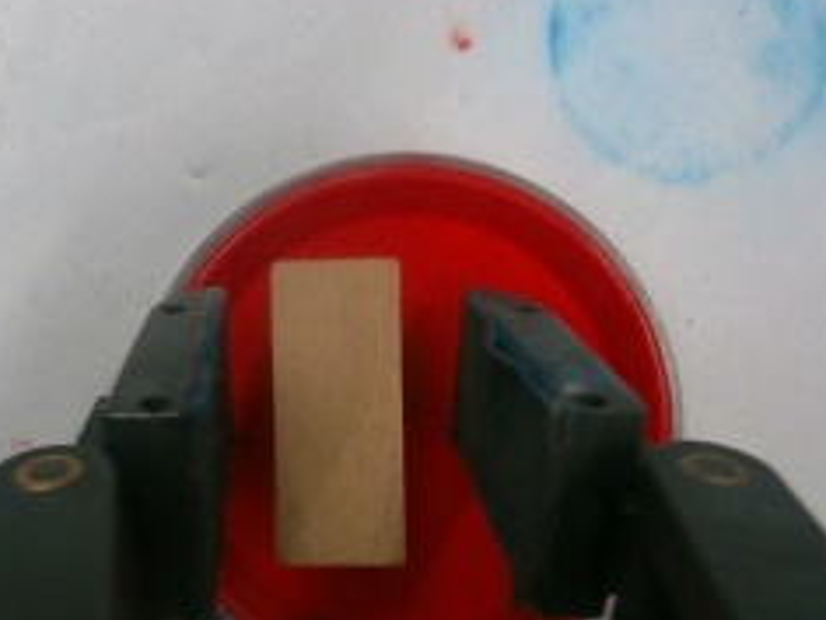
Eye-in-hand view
Based on the photo, the length of the small light wooden block seen at 337,295 is estimated at 33mm.
In reality, the small light wooden block seen at 337,295 is 13mm wide.
